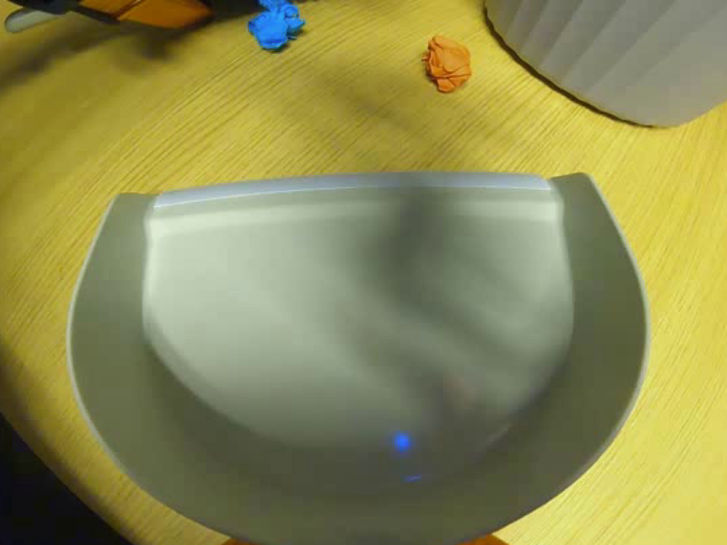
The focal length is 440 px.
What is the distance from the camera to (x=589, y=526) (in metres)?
0.175

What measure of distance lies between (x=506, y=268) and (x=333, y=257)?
72 millimetres

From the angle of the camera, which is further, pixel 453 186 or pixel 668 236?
pixel 668 236

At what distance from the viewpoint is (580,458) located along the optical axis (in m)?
0.106

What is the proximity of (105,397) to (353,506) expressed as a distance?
3.80 inches

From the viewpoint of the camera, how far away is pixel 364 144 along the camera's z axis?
22.9cm

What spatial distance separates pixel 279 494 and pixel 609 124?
30.2cm

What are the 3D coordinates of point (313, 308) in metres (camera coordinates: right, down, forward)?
(-0.020, 0.016, 0.171)

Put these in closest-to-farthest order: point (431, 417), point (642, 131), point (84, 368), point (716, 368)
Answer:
point (84, 368) < point (431, 417) < point (716, 368) < point (642, 131)

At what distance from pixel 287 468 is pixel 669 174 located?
0.301m

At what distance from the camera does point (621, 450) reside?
0.613 ft

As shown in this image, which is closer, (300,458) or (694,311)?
(300,458)

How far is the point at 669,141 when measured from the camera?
0.239 metres

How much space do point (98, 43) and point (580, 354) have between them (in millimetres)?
399

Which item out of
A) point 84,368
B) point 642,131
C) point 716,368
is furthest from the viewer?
point 642,131

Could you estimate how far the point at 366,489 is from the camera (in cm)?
13.5

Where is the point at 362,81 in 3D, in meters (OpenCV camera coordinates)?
(0.000, -0.134, 0.240)

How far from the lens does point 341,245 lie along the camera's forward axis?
0.178 meters

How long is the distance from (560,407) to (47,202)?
0.986ft

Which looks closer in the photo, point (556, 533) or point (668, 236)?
point (556, 533)

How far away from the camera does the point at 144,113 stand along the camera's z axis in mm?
232

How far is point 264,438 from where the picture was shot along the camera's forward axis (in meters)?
0.149

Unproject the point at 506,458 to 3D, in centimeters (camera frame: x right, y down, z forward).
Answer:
(5.1, 7.2, 13.1)
